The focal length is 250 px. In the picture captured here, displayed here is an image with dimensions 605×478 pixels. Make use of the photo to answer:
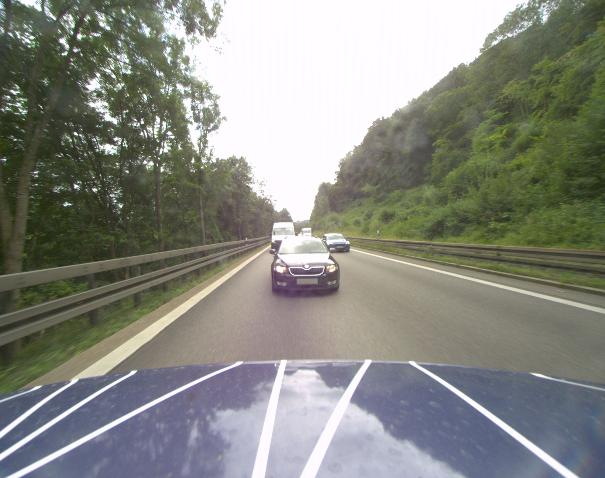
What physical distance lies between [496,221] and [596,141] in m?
5.54

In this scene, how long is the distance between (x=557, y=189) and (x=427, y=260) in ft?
20.5

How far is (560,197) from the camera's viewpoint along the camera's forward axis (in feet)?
38.0

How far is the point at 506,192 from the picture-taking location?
578 inches

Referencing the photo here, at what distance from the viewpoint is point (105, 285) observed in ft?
37.2

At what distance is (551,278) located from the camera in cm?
708

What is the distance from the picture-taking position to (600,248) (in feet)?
25.9

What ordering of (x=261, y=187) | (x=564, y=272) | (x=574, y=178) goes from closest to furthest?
(x=564, y=272)
(x=574, y=178)
(x=261, y=187)

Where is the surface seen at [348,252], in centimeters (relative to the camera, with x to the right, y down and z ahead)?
(323, 102, 1890)

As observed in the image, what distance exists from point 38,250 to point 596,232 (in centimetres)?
1966

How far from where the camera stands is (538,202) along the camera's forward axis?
43.1 feet

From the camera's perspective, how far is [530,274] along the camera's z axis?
7.70 metres

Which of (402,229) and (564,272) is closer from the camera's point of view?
(564,272)

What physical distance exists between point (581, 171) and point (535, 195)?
305 centimetres

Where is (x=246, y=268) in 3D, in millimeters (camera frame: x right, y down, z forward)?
(-2862, 1440, 12126)

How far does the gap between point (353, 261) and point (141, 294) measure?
1042cm

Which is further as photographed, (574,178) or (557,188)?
(557,188)

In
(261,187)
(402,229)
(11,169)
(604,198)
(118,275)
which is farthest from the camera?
(261,187)

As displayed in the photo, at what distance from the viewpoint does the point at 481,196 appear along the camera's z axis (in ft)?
50.8

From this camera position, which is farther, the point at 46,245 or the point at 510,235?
the point at 510,235

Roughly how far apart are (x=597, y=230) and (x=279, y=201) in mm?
45515

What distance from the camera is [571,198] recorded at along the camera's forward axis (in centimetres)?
1114

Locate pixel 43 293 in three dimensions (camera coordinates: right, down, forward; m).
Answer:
(-3.52, 0.74, 3.12)
